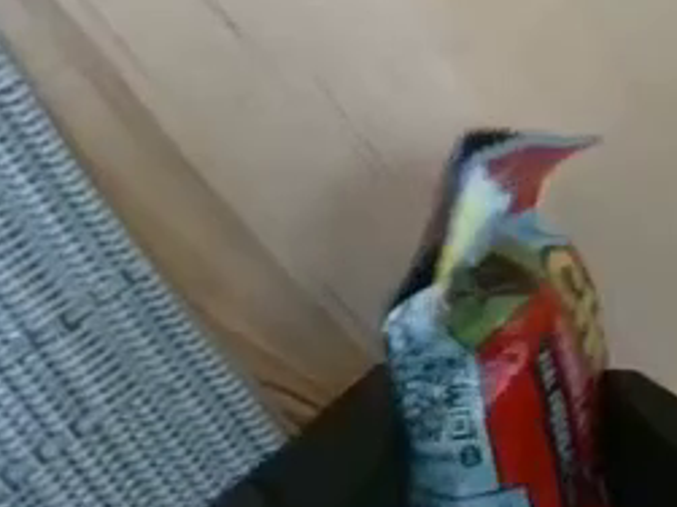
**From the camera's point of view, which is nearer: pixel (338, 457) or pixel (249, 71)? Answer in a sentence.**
Pixel (338, 457) and pixel (249, 71) differ in depth, and the closer of them is pixel (338, 457).

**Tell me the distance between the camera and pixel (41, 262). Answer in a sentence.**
From the viewpoint of this photo, pixel (41, 262) is 9.8 centimeters away.

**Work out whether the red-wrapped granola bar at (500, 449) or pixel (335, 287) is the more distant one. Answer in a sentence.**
Checking the red-wrapped granola bar at (500, 449) against pixel (335, 287), the farther from the camera turns out to be pixel (335, 287).

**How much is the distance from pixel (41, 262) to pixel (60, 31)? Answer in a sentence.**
Measured point to point, pixel (41, 262) and pixel (60, 31) are 2.5 centimeters apart.

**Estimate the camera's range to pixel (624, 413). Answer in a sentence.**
Along the camera's viewing axis, pixel (624, 413) is 9.2 centimeters out.

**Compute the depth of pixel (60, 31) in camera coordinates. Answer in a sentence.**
From the look of it, pixel (60, 31) is 9.8 centimeters from the camera.

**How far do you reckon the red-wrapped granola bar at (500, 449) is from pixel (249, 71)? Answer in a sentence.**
A string stretched from the red-wrapped granola bar at (500, 449) to pixel (249, 71) would measure 5.2 centimeters.

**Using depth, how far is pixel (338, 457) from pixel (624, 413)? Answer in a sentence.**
distance from pixel (338, 457) to pixel (624, 413) is roughly 3.3 centimeters

